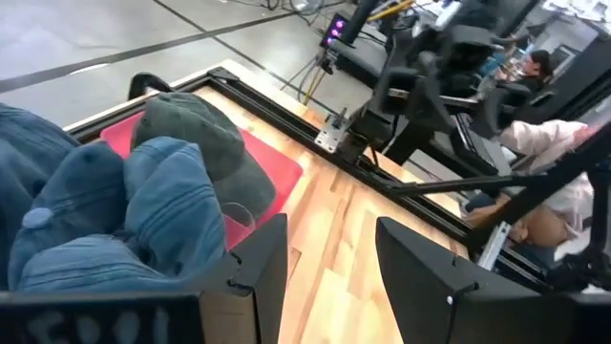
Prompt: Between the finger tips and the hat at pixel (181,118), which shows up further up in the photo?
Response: The hat at pixel (181,118).

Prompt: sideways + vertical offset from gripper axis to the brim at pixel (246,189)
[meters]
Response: Left: 0.101 m / down: 0.119 m.

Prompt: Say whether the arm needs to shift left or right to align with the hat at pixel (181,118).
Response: Left.

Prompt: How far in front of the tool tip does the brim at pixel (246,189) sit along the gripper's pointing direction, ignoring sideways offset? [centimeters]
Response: 32.1 cm.

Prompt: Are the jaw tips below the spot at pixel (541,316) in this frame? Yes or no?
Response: No.

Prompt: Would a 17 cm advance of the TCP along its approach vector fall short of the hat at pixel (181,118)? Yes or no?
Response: Yes.

